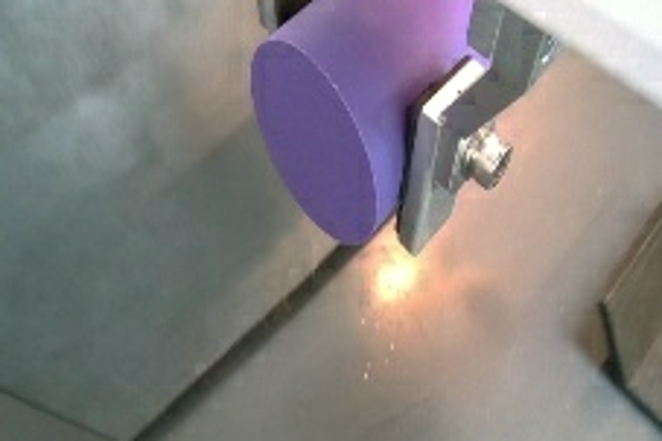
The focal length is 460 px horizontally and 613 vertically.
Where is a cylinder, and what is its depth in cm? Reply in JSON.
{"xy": [333, 89], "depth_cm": 11.6}
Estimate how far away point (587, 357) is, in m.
0.243
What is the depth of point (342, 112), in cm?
11.7
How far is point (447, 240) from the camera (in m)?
0.283
